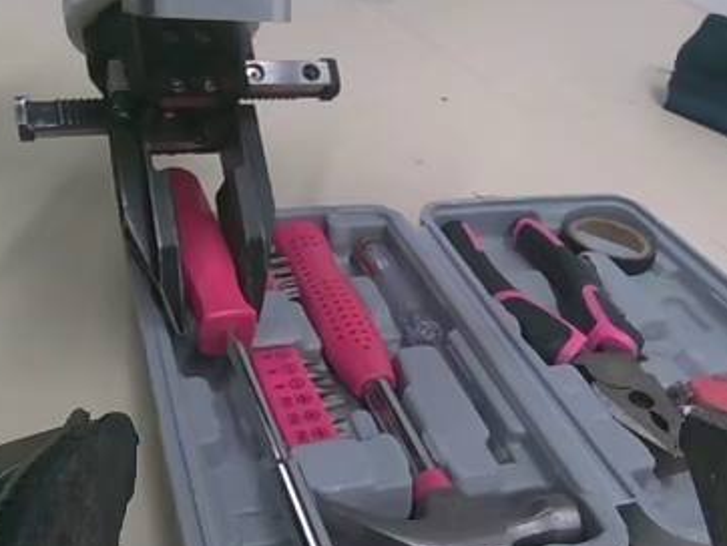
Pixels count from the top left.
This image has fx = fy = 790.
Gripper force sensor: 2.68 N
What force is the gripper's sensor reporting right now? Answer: 2.68 N
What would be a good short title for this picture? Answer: Robot Gripper at the Toolkit
What's the distance from my viewpoint to the pink-handled hammer at (346, 320)? Give it in cm. Format: JSON Answer: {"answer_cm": 27.6}
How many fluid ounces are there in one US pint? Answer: There are 16 US fluid ounces in one US pint.
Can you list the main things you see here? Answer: Robot gripper, open toolbox, hammer, pliers, screwdriver bits, roll of tape
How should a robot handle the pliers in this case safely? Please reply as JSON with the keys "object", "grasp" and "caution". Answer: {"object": "pliers", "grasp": "hold both handles together and lift gently out of the case", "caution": "keep the jaws closed and clear of anything that could be pinched"}
Hey, which is nearer the camera, the surface at (563, 245) or the surface at (577, 189)? Format: JSON Answer: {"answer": "surface at (563, 245)"}
